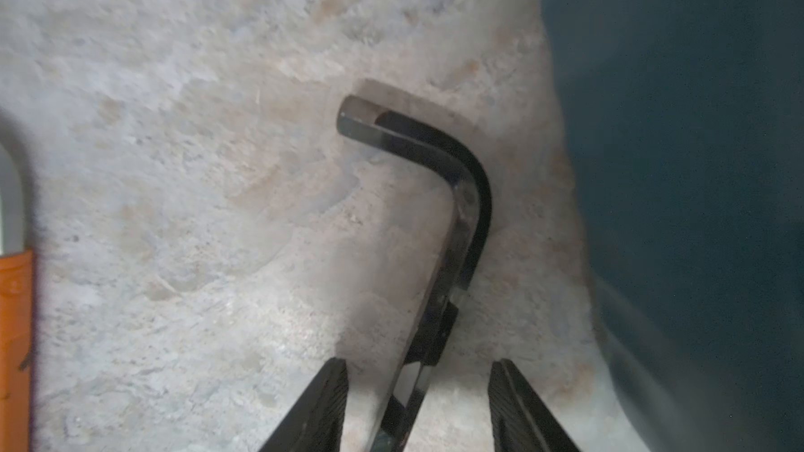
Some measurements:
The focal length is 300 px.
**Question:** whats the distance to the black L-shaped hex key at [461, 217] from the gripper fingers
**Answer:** Close to 4.7 cm.

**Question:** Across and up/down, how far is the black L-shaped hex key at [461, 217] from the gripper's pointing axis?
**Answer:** You'd move 1.1 cm to the right and 4.3 cm up.

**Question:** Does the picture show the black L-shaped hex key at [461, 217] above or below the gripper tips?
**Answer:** The black L-shaped hex key at [461, 217] appears above the gripper tips in the picture.

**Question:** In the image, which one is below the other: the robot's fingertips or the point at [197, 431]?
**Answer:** In the image, the point at [197, 431] is below the robot's fingertips.

